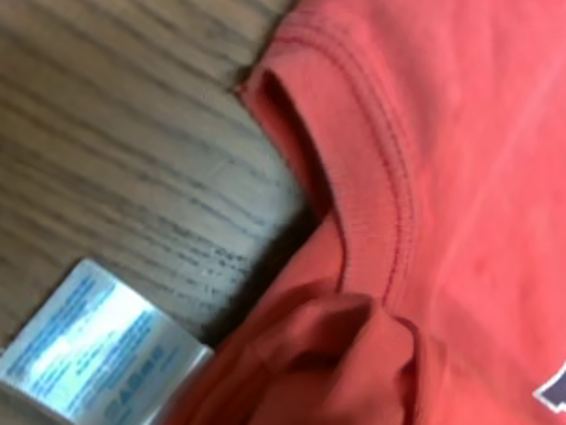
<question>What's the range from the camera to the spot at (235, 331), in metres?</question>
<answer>Roughly 0.142 metres.</answer>
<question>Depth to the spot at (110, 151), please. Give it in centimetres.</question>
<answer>Estimated at 14.4 centimetres.</answer>
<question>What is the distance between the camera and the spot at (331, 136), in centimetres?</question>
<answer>14.0 centimetres.</answer>
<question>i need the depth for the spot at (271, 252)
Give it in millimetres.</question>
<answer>Around 154 millimetres.</answer>
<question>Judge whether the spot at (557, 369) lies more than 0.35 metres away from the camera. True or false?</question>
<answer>False.</answer>
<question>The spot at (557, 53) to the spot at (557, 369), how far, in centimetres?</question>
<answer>I get 9.0 centimetres.</answer>
